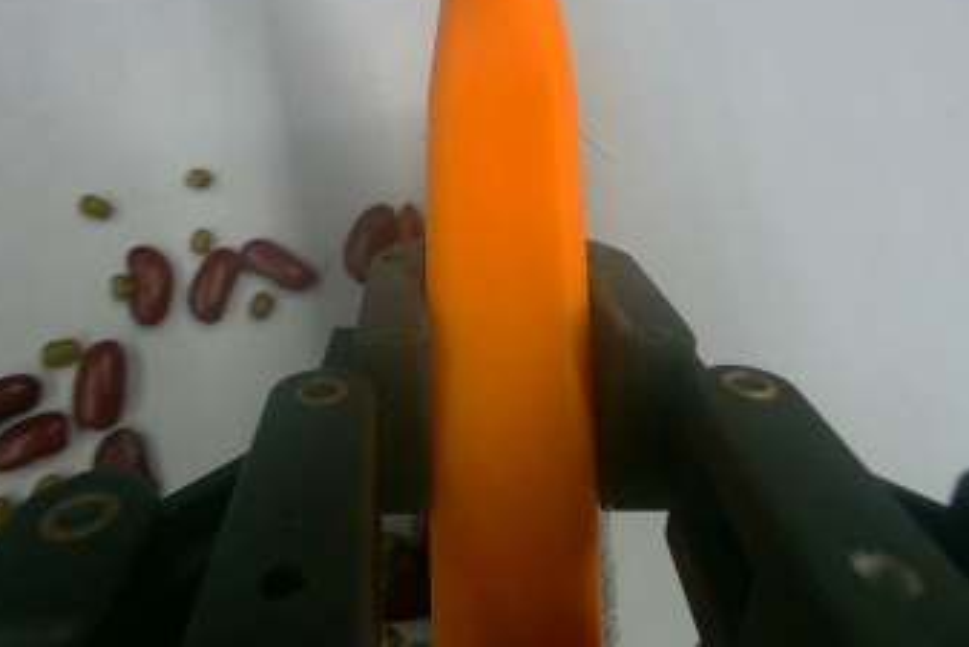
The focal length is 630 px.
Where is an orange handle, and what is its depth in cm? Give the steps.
Location: (513, 490)
Endpoints: (430, 302), (585, 299)
Size in pixels = sqrt((585 - 430)^2 + (302 - 299)^2) = 155 px
Actual size: about 1.9 cm
Distance = focal length * actual size / size in pixels = 630 * 1.9 / 155 = 7.7 cm
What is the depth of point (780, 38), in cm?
19.4
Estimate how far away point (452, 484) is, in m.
0.076
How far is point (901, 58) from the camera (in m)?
0.212
